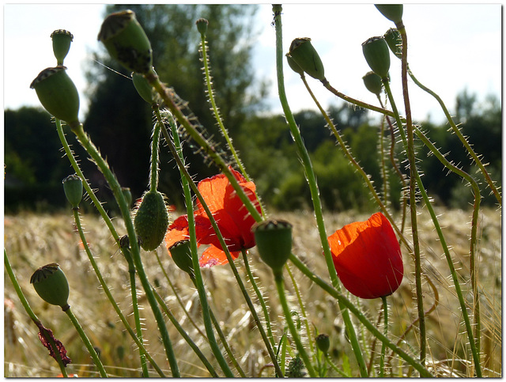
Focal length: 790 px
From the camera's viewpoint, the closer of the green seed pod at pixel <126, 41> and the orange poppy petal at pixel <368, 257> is the green seed pod.
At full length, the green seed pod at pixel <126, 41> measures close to 2.1 cm.
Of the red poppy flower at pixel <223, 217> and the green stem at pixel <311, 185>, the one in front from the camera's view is the green stem.
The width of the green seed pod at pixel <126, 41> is 1.3 cm.
